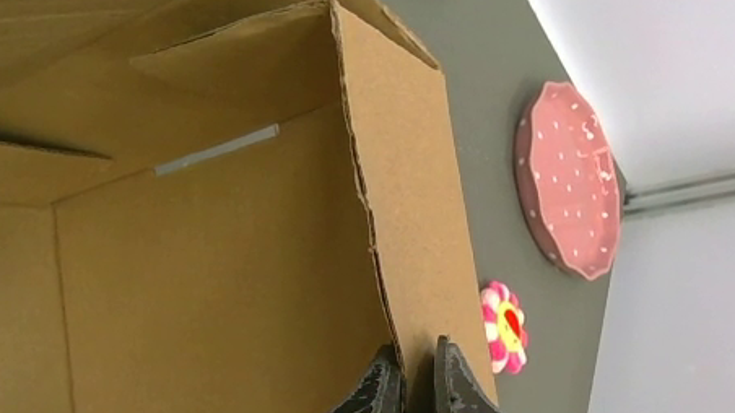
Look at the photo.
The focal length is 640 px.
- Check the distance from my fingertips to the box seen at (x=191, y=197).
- ~0.109 metres
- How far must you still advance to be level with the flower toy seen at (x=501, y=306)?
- ~0.213 metres
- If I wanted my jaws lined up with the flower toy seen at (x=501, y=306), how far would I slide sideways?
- 0.056 metres right
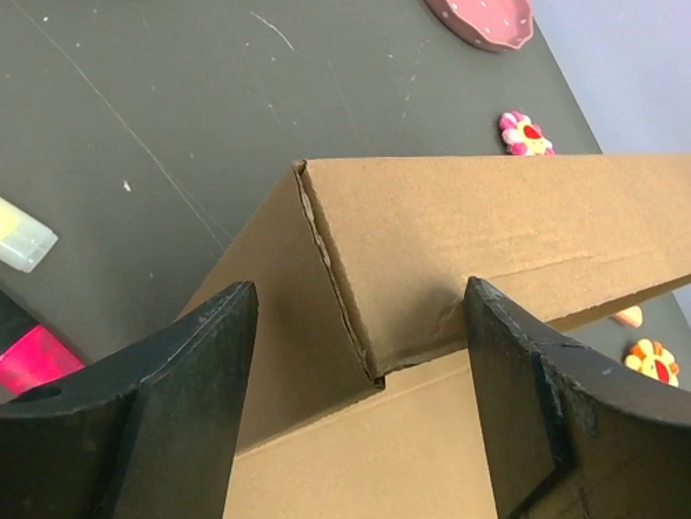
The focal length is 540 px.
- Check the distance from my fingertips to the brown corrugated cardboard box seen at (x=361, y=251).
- ~0.016 metres
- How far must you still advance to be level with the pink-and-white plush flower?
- ~0.332 metres
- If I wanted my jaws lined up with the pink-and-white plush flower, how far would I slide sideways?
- 0.164 metres right
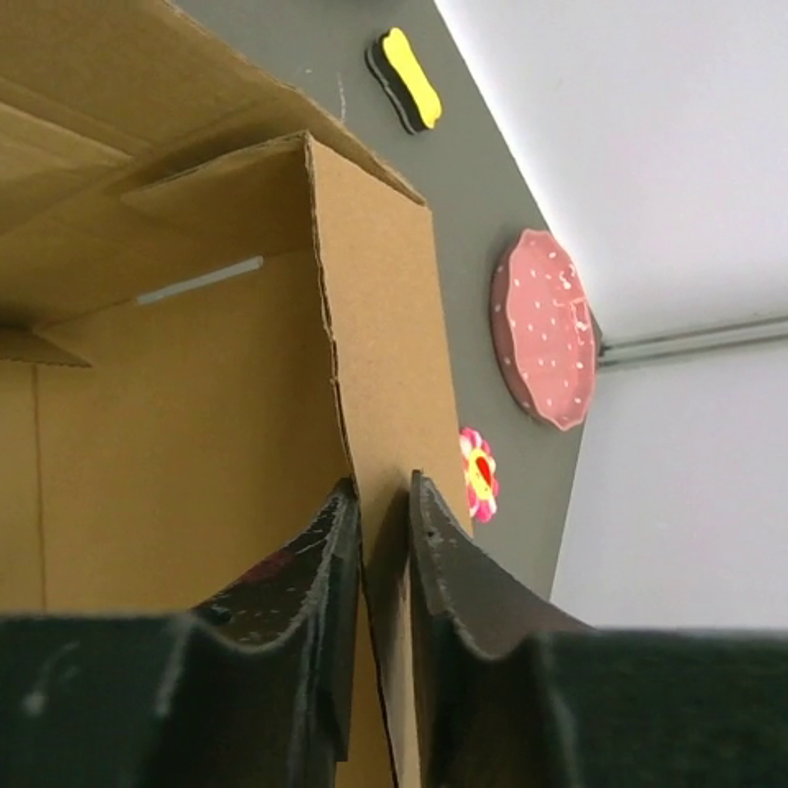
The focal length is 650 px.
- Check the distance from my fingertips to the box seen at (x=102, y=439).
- ~0.131 metres
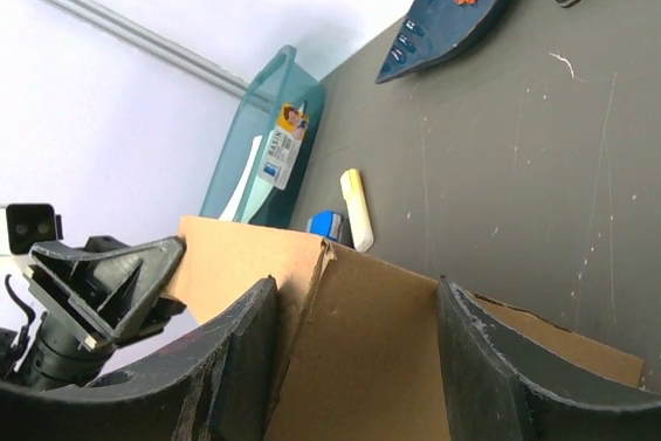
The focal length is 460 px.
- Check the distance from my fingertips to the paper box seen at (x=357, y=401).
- ~0.034 metres
